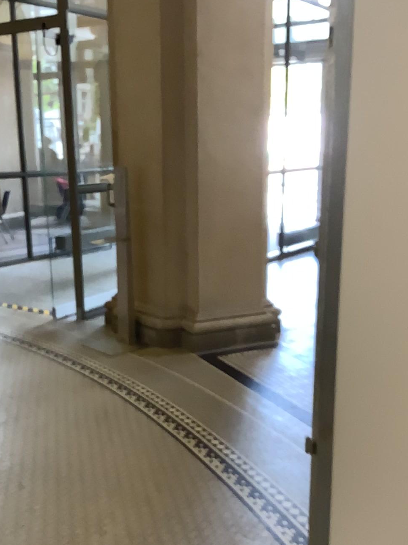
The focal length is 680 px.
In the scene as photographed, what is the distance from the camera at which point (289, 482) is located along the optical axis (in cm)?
309

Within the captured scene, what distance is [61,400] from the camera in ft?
13.5

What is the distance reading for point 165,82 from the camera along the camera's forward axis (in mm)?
4847

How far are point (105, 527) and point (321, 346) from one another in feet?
6.55

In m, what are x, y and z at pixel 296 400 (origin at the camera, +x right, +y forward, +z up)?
(0.55, 4.06, -0.76)

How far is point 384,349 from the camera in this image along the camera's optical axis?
3.45 feet

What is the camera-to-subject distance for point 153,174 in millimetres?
5026

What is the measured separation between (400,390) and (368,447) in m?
0.10

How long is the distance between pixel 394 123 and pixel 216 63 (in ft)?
13.8

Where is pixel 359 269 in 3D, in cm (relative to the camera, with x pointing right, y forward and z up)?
(23, 102, 0)

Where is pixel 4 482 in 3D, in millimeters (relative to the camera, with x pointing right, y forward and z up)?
(-914, 3043, -960)

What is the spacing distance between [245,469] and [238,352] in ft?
5.84

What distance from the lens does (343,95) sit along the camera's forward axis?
96 cm

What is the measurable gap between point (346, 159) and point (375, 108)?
0.08 m

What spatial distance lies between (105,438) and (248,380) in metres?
1.20

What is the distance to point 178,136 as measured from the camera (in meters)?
4.90

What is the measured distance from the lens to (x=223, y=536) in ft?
8.65

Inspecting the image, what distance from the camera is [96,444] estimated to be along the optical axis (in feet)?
11.4
